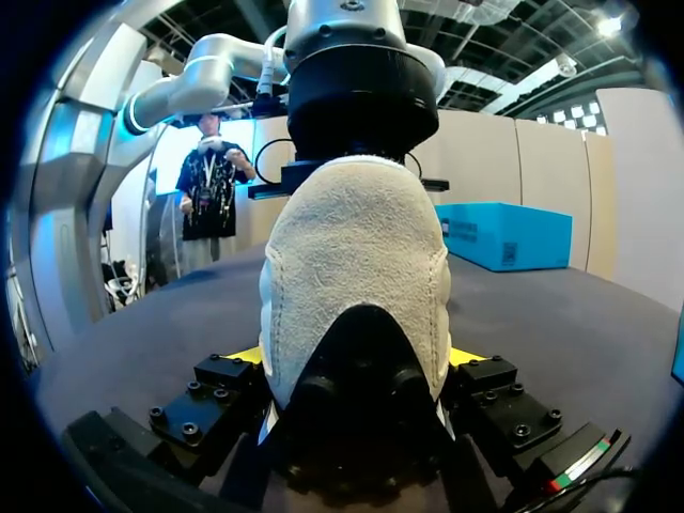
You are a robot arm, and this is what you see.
What's the distance from my viewpoint to the spot at pixel (x=298, y=362)? Report lengths in centimetres.
6.6
What's the distance from my viewpoint to the spot at pixel (x=477, y=327)? Report lengths in centimetres.
20.2
What's the distance from my viewpoint to the spot at pixel (x=310, y=297)? Report lengths in centimetres.
6.8
What's the distance from my viewpoint to the spot at pixel (x=509, y=109)? Report lengths in centimetres.
336.3
What's the distance from my viewpoint to the spot at pixel (x=519, y=297)? Report lengths in centimetres.
26.5
What's the distance from my viewpoint to the spot at pixel (x=237, y=369)? Report lengths in centimetres.
7.0
